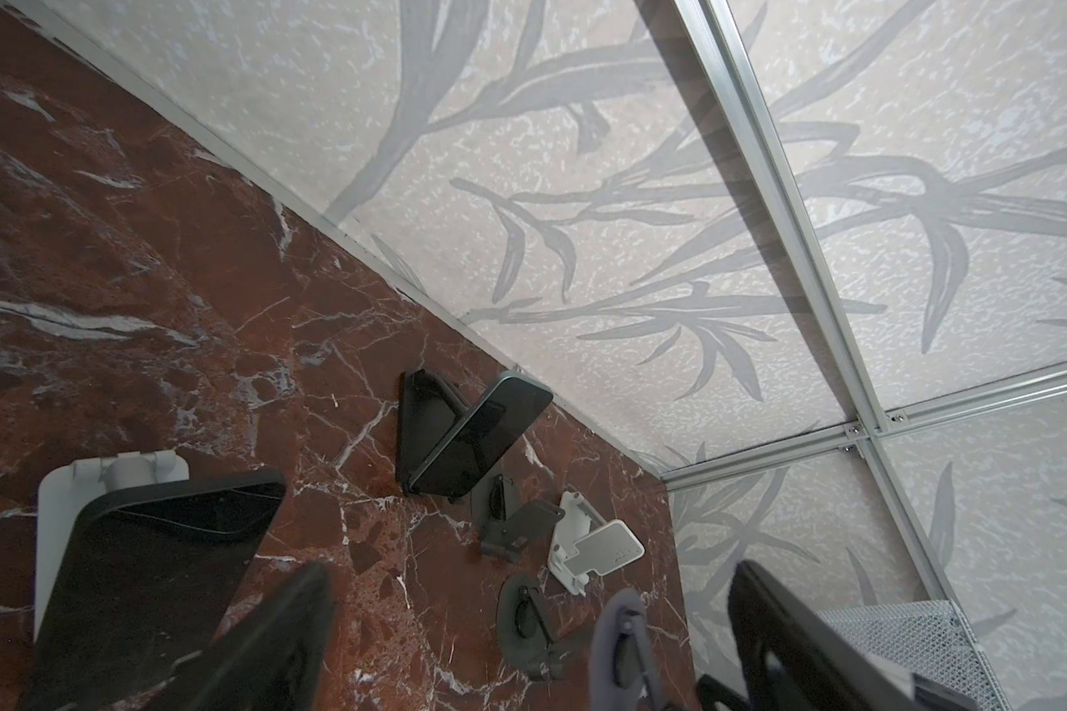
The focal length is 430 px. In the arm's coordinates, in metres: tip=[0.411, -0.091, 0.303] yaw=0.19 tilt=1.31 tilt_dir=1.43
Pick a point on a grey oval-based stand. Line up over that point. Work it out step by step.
Grey oval-based stand: at (618, 645)
Where the gripper would land: (139, 669)
Error right in the image ~ 0.241 m
Error up in the image ~ 0.017 m
Image right, in the arm's axes = (cos(yaw), sin(yaw)) = (cos(0.19), sin(0.19)) = (0.982, 0.189)
Image up, in the arm's axes = (-sin(yaw), cos(yaw)) = (-0.189, 0.982)
Move = error right * image right + error up * image up = 0.241 * (0.982, 0.189) + 0.017 * (-0.189, 0.982) = (0.233, 0.062) m
Goal = tip + move = (0.411, -0.091) + (0.233, 0.062) = (0.644, -0.029) m
Distance to move = sqrt(0.233**2 + 0.062**2) = 0.241 m
Lined up before the move (within 0.02 m)? 0.241 >= 0.02, so no
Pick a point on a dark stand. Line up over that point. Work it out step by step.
Dark stand: at (424, 416)
Where the gripper would land: (139, 669)
Error right in the image ~ 0.163 m
Error up in the image ~ 0.215 m
Image right, in the arm's axes = (cos(yaw), sin(yaw)) = (cos(0.19), sin(0.19)) = (0.982, 0.189)
Image up, in the arm's axes = (-sin(yaw), cos(yaw)) = (-0.189, 0.982)
Move = error right * image right + error up * image up = 0.163 * (0.982, 0.189) + 0.215 * (-0.189, 0.982) = (0.119, 0.242) m
Goal = tip + move = (0.411, -0.091) + (0.119, 0.242) = (0.530, 0.151) m
Distance to move = sqrt(0.119**2 + 0.242**2) = 0.270 m
Lined up before the move (within 0.02 m)? 0.270 >= 0.02, so no
